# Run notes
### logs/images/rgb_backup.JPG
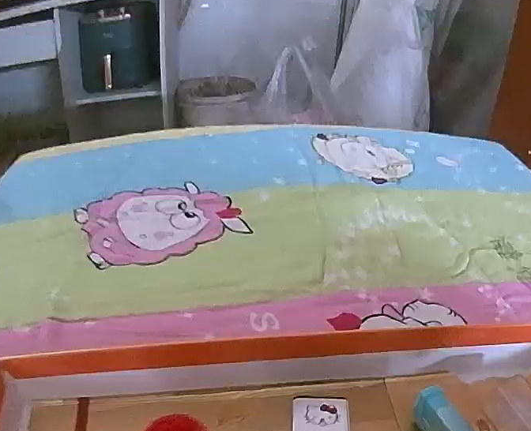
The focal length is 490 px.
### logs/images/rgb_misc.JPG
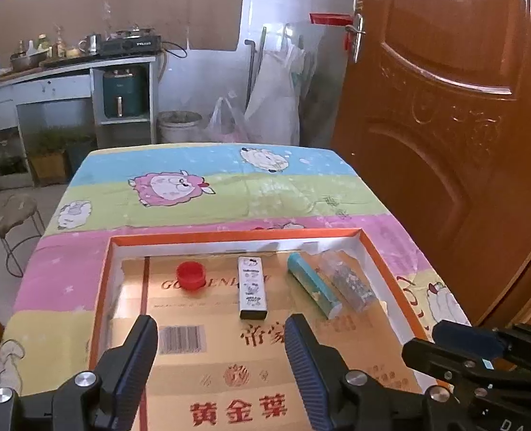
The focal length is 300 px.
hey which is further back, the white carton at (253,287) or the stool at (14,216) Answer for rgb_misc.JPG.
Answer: the stool
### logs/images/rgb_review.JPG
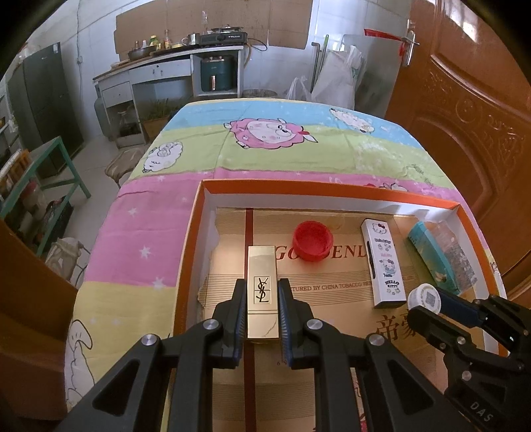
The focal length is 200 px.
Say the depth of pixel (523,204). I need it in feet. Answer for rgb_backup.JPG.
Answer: 1.3 ft
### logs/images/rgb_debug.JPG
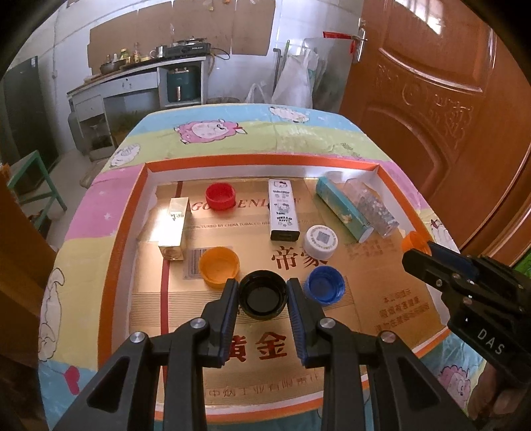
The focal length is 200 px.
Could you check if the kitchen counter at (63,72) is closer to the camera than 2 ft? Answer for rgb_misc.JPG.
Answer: no
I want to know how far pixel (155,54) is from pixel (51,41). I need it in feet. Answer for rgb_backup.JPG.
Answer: 1.1 ft
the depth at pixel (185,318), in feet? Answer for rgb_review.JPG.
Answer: 0.3 ft
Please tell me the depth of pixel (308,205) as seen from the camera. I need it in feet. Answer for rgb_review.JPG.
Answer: 0.6 ft
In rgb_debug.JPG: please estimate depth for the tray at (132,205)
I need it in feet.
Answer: 0.5 ft
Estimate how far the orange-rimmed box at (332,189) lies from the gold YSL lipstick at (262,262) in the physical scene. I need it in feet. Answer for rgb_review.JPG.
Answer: 0.3 ft
